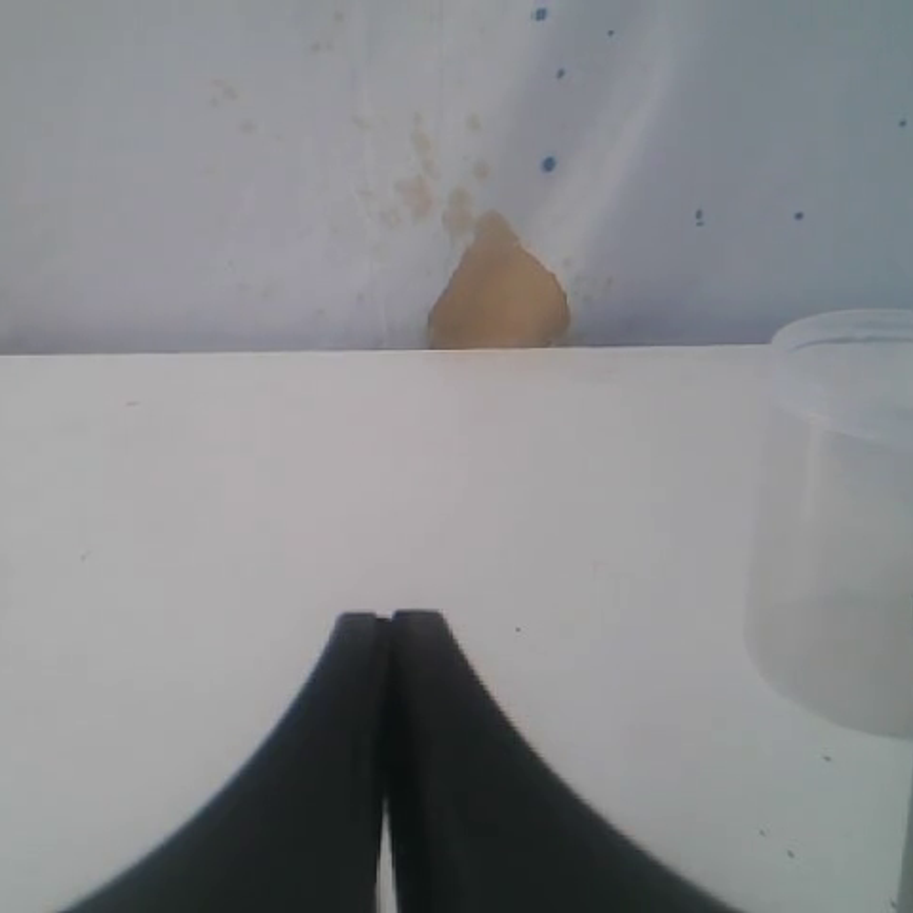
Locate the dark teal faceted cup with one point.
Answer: I can't tell, because I don't see any dark teal faceted cup.
Find a frosted cup. Give the pixel, then the depth in m.
Answer: column 872, row 516, 0.33 m
